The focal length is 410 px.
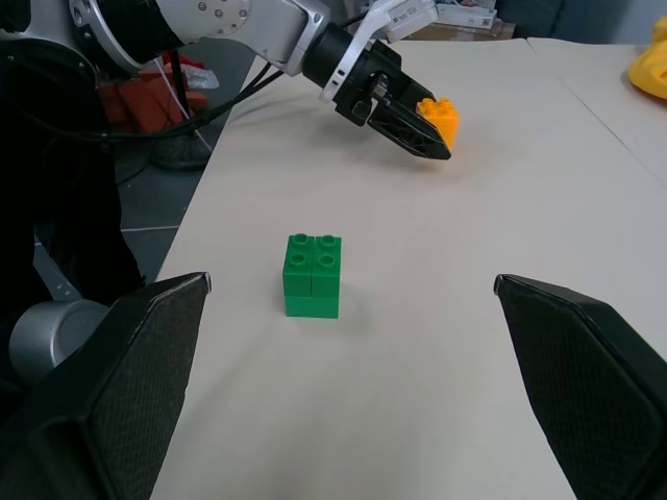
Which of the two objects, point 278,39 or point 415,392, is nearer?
point 415,392

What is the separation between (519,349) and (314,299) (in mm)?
142

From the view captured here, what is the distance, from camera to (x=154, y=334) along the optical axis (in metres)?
0.071

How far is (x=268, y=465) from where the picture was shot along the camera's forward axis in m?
0.177

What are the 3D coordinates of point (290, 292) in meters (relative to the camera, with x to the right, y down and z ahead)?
(-0.021, 0.023, 0.221)

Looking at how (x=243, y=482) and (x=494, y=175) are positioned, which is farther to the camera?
(x=494, y=175)

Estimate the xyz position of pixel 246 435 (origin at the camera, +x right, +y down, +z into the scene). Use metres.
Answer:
(-0.038, 0.085, 0.187)

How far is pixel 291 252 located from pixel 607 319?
167 millimetres

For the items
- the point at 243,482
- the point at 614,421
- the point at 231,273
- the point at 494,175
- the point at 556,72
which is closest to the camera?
the point at 614,421

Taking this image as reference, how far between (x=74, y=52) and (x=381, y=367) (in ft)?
1.004

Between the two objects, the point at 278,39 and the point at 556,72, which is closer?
the point at 278,39

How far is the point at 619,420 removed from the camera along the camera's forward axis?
0.200 feet

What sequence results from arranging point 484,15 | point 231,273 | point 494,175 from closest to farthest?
point 231,273, point 494,175, point 484,15

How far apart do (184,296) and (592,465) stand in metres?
0.079

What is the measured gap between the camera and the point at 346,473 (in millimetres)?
175

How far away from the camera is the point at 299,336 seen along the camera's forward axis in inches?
8.99

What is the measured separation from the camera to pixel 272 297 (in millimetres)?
248

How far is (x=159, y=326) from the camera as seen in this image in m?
0.073

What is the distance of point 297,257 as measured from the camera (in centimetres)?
21.8

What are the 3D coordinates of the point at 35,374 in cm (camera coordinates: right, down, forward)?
(-23.3, 10.0, 32.3)

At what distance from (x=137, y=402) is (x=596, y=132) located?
482 millimetres

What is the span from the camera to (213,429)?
7.41 inches
